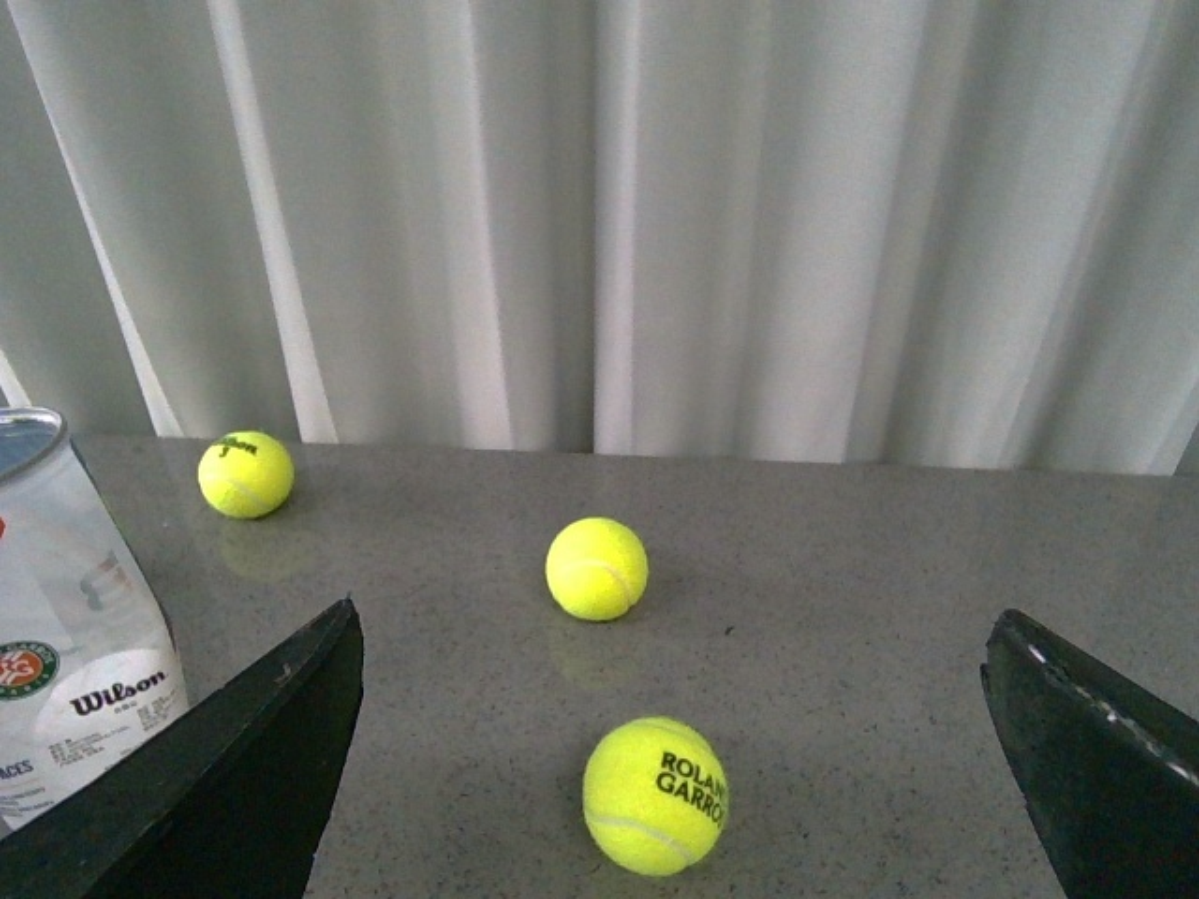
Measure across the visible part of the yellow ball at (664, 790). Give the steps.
Actual span: about 6.3 cm
Edges: (589, 829), (718, 764)
Span in pixels = sqrt((718 - 589)^2 + (829 - 764)^2) = 144 px
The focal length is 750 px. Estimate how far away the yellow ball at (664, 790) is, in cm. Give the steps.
Depth = focal length * actual span / span in pixels = 750 * 6.3 / 144 = 32.8 cm
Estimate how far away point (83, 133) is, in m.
0.56
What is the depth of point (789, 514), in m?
0.62
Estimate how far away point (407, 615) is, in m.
0.50
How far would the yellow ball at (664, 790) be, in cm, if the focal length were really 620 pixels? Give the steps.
Depth = focal length * actual span / span in pixels = 620 * 6.3 / 144 = 27.1 cm
